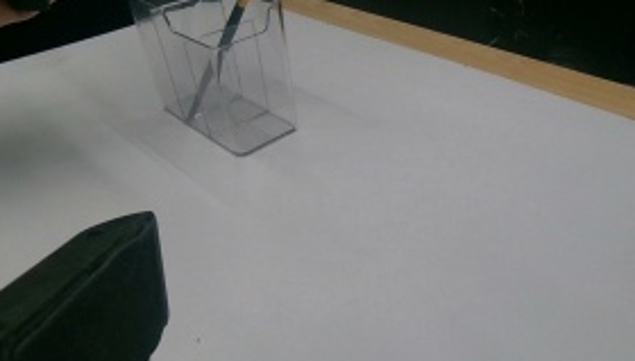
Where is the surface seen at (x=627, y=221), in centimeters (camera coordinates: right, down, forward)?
(18.8, 2.5, 28.2)

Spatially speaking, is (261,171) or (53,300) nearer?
(53,300)

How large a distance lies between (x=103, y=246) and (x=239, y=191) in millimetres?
269

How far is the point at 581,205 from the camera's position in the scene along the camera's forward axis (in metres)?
0.30

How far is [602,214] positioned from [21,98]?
0.52m

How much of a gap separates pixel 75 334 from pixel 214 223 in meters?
0.26

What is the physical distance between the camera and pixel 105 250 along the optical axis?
0.08 m

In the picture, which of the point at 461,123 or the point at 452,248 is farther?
the point at 461,123

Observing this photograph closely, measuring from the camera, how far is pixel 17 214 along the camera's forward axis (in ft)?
1.14

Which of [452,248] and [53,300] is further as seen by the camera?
[452,248]

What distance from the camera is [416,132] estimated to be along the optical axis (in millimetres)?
386

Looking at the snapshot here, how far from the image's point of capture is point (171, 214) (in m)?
0.33

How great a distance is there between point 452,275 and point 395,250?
0.119 ft

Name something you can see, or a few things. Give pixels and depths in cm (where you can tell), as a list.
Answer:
- clear holder (232, 94)
- leaning brush (239, 1): 37.4 cm

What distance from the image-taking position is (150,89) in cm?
49.5

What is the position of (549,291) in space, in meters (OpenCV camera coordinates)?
(0.123, 0.059, 0.247)

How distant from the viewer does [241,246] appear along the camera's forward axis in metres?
0.30

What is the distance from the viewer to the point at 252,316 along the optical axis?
25.5 centimetres
